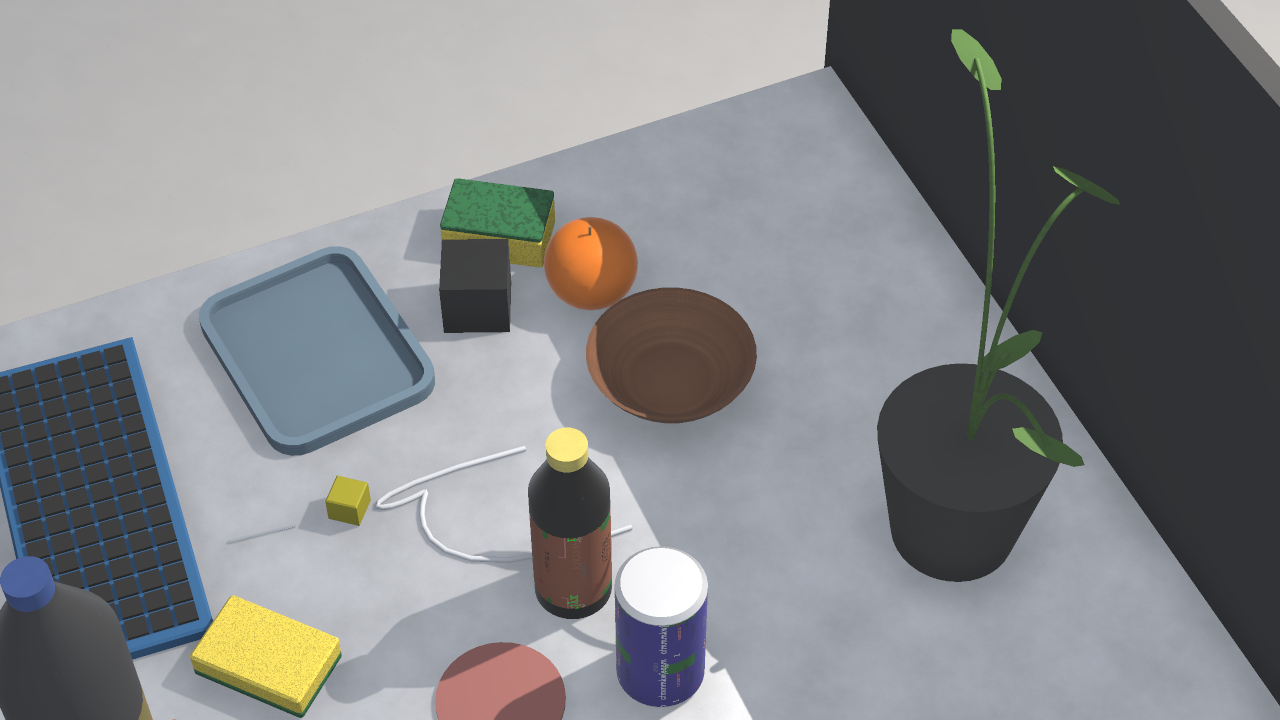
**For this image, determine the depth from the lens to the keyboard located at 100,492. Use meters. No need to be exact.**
Somewhere near 1.8 meters.

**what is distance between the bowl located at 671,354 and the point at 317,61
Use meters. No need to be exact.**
The distance is about 1.4 meters.

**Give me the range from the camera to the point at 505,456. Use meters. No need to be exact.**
1.8 meters or so.

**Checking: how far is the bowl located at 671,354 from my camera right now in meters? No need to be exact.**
That's 1.9 meters.

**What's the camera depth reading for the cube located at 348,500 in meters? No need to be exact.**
1.7 meters from the camera.

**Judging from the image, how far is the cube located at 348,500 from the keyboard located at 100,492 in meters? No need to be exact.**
I get 0.2 meters.

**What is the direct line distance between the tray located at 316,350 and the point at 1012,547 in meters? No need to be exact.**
Best guess: 0.6 meters.

